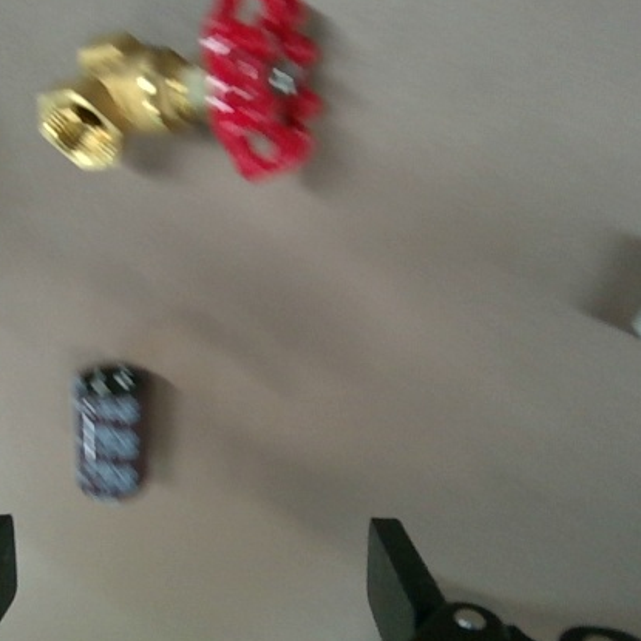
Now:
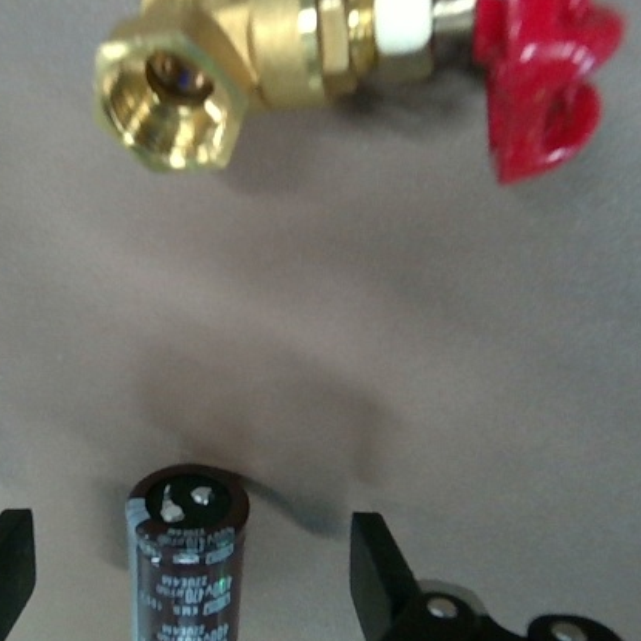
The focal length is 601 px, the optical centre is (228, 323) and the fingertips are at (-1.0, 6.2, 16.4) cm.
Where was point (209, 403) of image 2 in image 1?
[131, 320]
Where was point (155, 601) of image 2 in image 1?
[83, 442]
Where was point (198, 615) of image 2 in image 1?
[114, 459]
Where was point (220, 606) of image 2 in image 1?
[130, 455]
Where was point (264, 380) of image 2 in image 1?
[163, 306]
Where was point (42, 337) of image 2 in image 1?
[30, 269]
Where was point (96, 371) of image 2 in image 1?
[63, 294]
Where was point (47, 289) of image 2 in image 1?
[33, 237]
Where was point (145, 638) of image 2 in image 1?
[78, 469]
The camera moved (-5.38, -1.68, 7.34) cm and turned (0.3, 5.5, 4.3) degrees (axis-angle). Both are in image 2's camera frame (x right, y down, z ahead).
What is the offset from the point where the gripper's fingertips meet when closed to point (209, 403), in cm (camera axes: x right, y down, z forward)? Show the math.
In image 1: (131, 320)
Lens distortion: small
With the camera's turn undone = (131, 320) rotated by (-0.3, -5.5, -4.3) degrees = (71, 333)
Disparity in x = 71 - 209 = -138 px
Pixels from centre = 71 - 228 = -157 px
Depth = (focal length * move right - pixels from centre * move ahead) / disparity = (601 * (-5.38) - (-157) * 7.34) / (-138) = (-3233.38 - (-1152.38)) / (-138) = -2081 / (-138) = 15.1 cm
Right of the camera = (x - centre x) * depth / focal length = (209 - 228) * 15.1 / 601 = -0.5 cm
Down from the camera = (y - centre y) * depth / focal length = (403 - 323) * 15.1 / 601 = 2.0 cm
From the fingertips = (right, down, depth) - fingertips = (-0.5, 2.0, 15.1) - (-1.0, 6.2, 16.4) = (0.5, -4.2, -1.3) cm
If I closed now, would that point be between the fingertips? no
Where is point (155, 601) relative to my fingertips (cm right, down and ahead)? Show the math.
In image 1: (83, 442)
Lens distortion: small
With the camera's turn undone = (83, 442) rotated by (-0.3, -5.5, -4.3) degrees = (30, 462)
Disparity in y = 462 - 601 = -139 px
Pixels from centre = 462 - 323 = 139 px
Depth = (focal length * move down - pixels from centre * move ahead) / disparity = (601 * (-1.68) - 139 * 7.34) / (-139) = (-1009.68 - 1020.26) / (-139) = -2029.94 / (-139) = 14.6 cm
Right of the camera = (x - centre x) * depth / focal length = (155 - 228) * 14.6 / 601 = -1.8 cm
Down from the camera = (y - centre y) * depth / focal length = (601 - 323) * 14.6 / 601 = 6.8 cm
From the fingertips = (right, down, depth) - fingertips = (-1.8, 6.8, 14.6) - (-1.0, 6.2, 16.4) = (-0.8, 0.6, -1.8) cm
If I closed now, would that point be between the fingertips? yes
